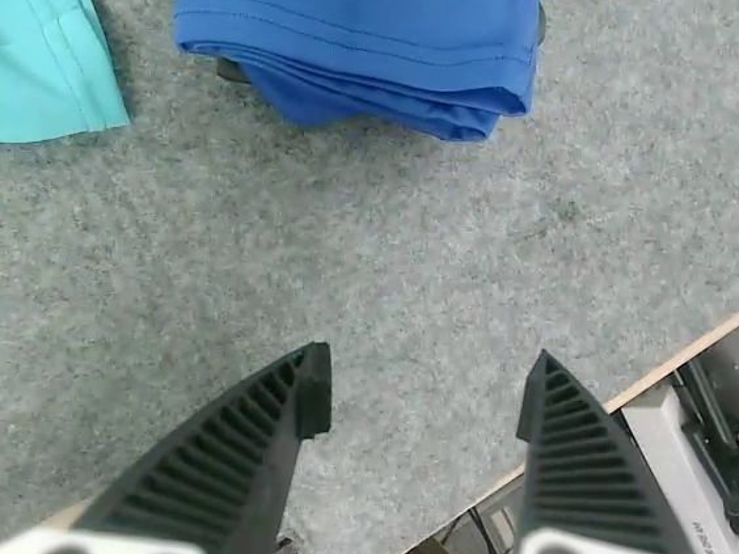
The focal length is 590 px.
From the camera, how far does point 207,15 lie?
0.716 feet

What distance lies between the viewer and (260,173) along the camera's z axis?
0.27 m

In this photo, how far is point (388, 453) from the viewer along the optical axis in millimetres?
285

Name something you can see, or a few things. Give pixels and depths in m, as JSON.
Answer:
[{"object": "blue shirt", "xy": [357, 29], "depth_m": 0.230}]

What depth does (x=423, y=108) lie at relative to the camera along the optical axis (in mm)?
240

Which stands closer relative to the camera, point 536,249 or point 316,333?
point 316,333

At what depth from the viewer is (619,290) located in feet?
1.07

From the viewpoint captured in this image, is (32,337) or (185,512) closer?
(185,512)

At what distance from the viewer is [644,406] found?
3.160 feet

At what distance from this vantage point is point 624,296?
1.068 ft

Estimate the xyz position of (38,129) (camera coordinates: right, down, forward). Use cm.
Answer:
(-13.6, -6.1, 24.3)

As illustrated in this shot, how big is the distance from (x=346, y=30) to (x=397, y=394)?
0.544 feet

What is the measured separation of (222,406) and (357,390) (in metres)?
0.18

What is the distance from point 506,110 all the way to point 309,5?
0.285ft

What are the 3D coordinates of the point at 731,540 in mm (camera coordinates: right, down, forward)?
(632, 459, 1038)

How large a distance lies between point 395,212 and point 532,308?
0.09m

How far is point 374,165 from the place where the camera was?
0.29 metres

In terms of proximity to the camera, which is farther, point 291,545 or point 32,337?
point 291,545
